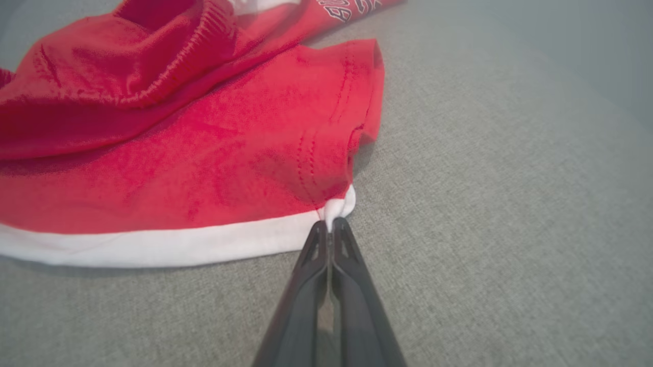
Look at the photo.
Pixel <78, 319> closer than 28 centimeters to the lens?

Yes

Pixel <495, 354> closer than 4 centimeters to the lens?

No

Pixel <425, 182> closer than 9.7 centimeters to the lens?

No

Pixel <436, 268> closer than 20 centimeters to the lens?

Yes

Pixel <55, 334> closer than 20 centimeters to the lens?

Yes

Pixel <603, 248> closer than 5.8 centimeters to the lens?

No

